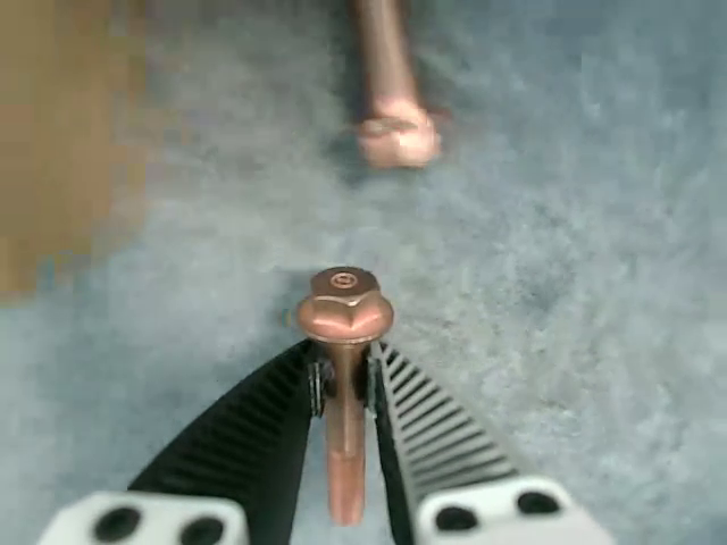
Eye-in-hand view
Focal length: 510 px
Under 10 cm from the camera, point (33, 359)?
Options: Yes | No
No
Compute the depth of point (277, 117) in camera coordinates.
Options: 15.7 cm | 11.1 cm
11.1 cm
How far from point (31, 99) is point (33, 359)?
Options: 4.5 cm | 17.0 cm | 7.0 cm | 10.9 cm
7.0 cm
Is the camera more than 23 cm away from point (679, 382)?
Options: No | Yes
No
